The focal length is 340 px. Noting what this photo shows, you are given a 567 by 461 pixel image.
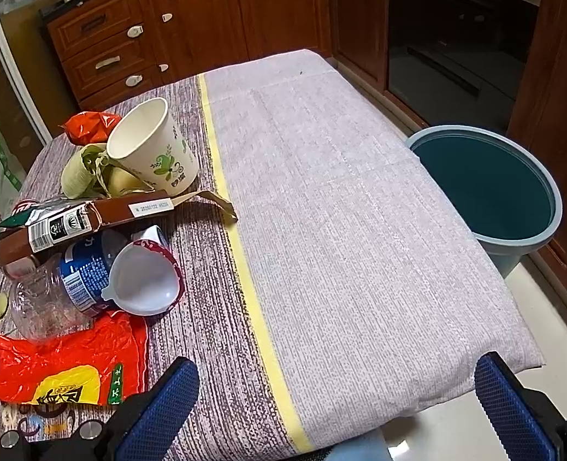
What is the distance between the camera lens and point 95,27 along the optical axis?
1089mm

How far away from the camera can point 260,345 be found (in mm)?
228

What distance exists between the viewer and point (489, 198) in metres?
0.494

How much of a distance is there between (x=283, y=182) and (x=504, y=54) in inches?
25.39

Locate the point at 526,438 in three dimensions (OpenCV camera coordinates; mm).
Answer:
(58, 51, 55)

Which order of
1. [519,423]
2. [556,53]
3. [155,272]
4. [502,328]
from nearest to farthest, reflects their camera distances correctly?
1. [519,423]
2. [502,328]
3. [155,272]
4. [556,53]

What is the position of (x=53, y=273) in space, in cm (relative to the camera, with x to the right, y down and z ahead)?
(-19.3, 2.9, 23.0)

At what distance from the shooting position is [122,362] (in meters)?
0.222

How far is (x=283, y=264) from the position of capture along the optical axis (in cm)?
26.9

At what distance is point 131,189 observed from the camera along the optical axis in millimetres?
301

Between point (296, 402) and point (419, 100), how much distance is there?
1.075 metres

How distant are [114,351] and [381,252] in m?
0.229

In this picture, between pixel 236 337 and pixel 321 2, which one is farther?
pixel 321 2

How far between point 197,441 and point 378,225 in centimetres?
22.2

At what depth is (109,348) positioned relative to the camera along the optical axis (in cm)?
23.2

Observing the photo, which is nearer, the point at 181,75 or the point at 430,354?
the point at 430,354

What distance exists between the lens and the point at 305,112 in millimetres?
420

